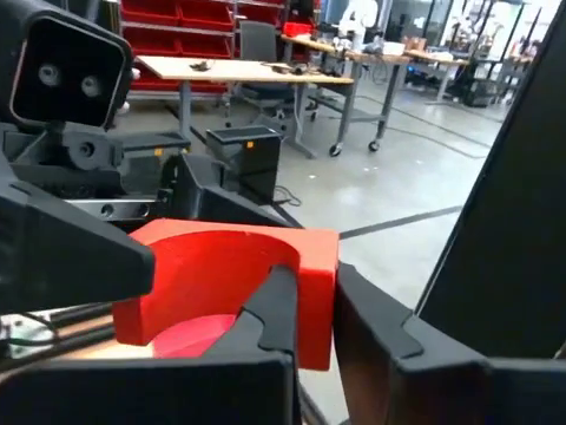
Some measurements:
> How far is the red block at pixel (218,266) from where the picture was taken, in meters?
Approx. 0.115m.
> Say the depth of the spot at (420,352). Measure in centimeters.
Approx. 6.1cm.
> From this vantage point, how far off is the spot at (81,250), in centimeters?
Approx. 9.3cm.
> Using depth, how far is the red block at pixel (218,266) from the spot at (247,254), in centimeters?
Approx. 1.0cm.
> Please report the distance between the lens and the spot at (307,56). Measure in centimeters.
Approx. 427.6cm.
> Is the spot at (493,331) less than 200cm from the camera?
Yes.
